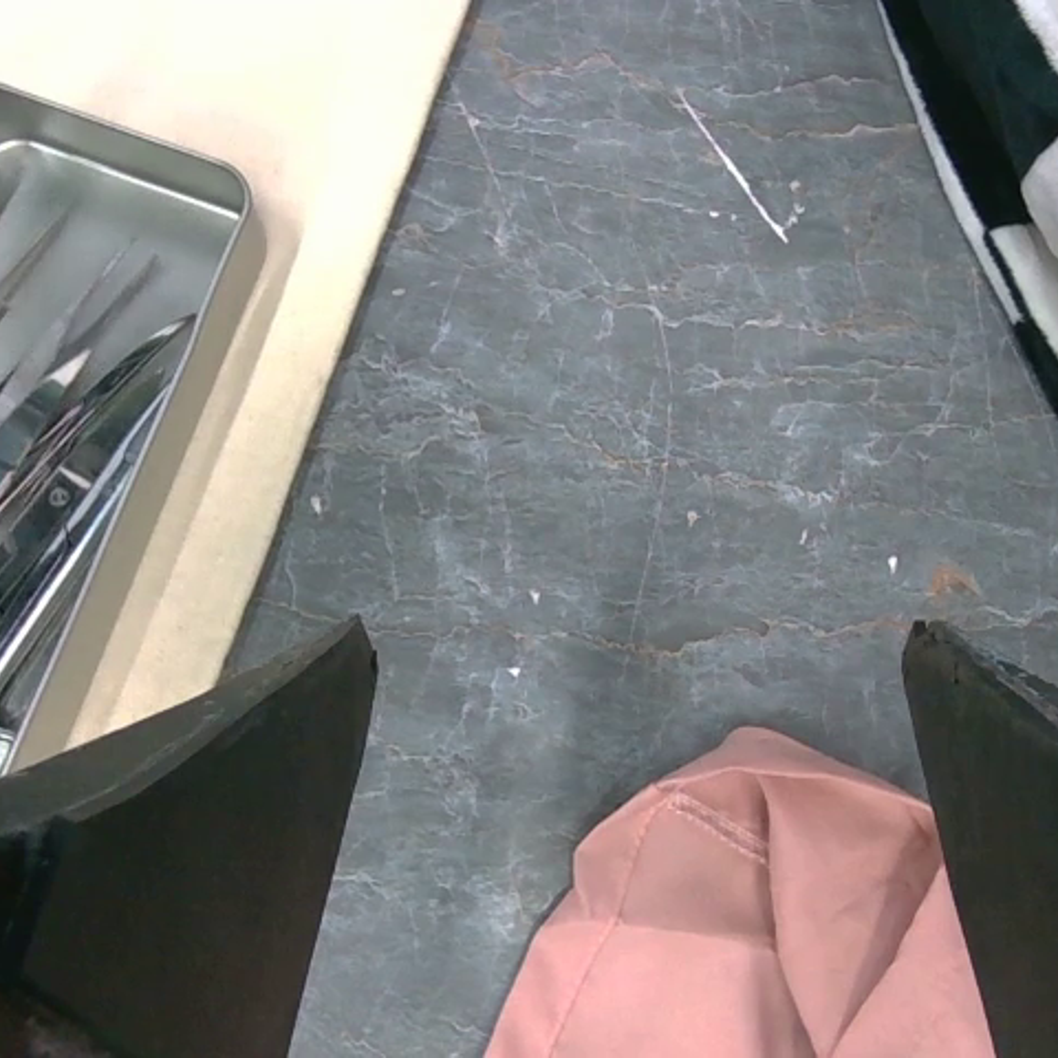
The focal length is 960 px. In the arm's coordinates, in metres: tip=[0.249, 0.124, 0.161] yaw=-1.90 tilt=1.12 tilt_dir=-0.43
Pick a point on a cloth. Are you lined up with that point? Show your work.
Cloth: pixel (750, 935)
Where the gripper would land if lowered vertically: (542, 692)
Gap right in the image ≈ 0.064 m
Gap up in the image ≈ -0.072 m
Image right, in the arm's axes = (cos(yaw), sin(yaw)) = (cos(-1.90), sin(-1.90)) = (-0.323, -0.946)
Image up, in the arm's axes = (-sin(yaw), cos(yaw)) = (0.946, -0.323)
Move = gap right · image right + gap up · image up = 0.064 · (-0.323, -0.946) + (-0.072) · (0.946, -0.323) = (-0.089, -0.037) m
Target = tip + move = (0.249, 0.124) + (-0.089, -0.037) = (0.160, 0.087) m
Distance to move = √((-0.089)² + (-0.037)²) = 0.096 m
Lined up (within 0.02 m)? 0.096 ≥ 0.02, so no
